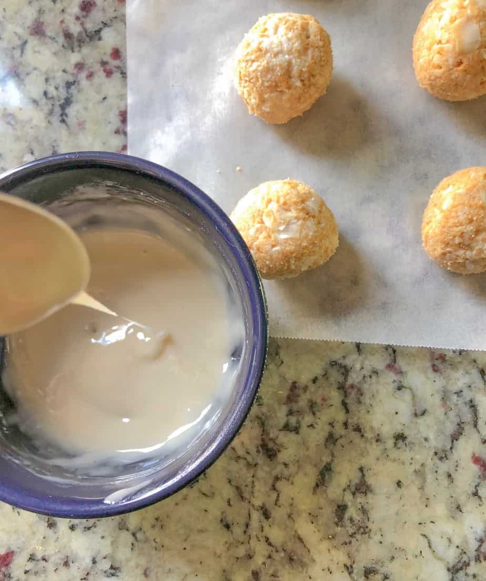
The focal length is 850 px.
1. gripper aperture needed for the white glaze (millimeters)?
76 millimeters
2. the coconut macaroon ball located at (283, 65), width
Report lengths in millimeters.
34 millimeters
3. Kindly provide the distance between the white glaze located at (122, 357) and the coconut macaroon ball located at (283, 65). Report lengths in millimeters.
118 millimeters
